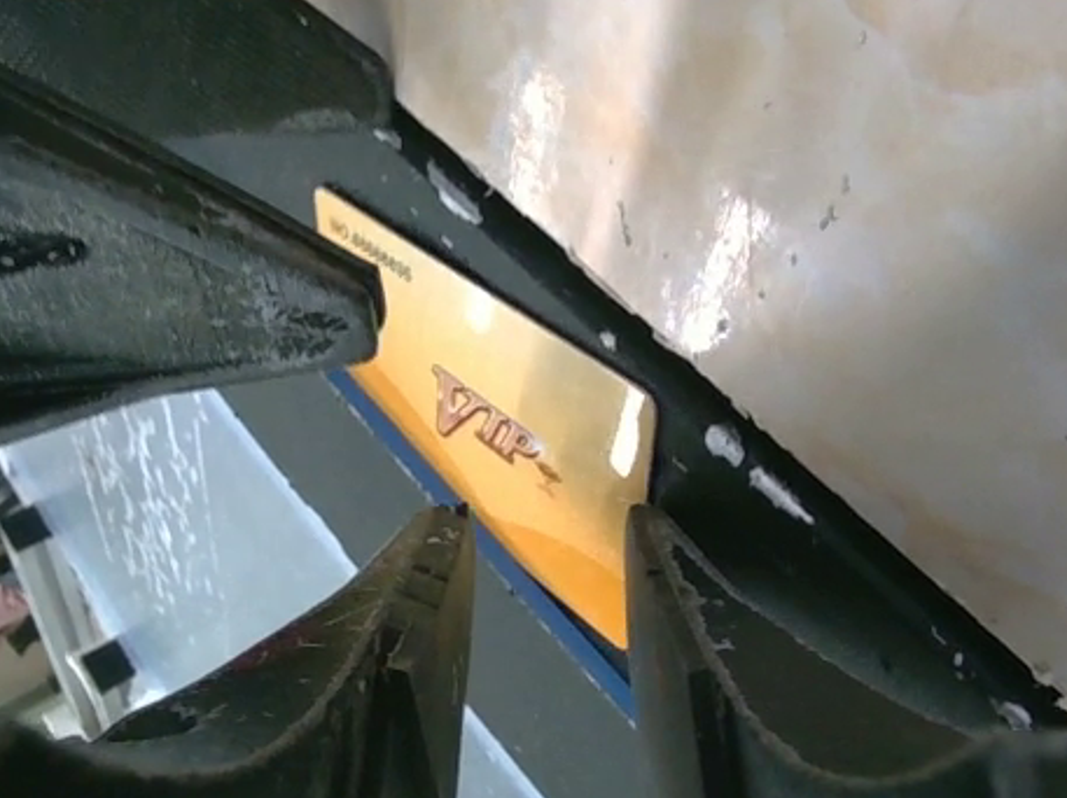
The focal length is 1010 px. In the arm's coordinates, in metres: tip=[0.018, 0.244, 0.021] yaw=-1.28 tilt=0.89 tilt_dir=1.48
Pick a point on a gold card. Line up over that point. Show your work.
Gold card: at (524, 421)
Going straight down, the gripper lands at: (599, 489)
Gap right in the picture ~ -0.017 m
Gap up in the picture ~ 0.004 m
Picture right, in the arm's axes = (cos(yaw), sin(yaw)) = (cos(-1.28), sin(-1.28)) = (0.287, -0.958)
Picture up, in the arm's axes = (-sin(yaw), cos(yaw)) = (0.958, 0.287)
Move = gap right * picture right + gap up * picture up = -0.017 * (0.287, -0.958) + 0.004 * (0.958, 0.287) = (-0.001, 0.017) m
New position = tip + move = (0.018, 0.244) + (-0.001, 0.017) = (0.017, 0.261) m
Length of the move = sqrt((-0.001)**2 + 0.017**2) = 0.017 m
Lined up to begin with (within 0.02 m)? 0.017 < 0.02, so yes
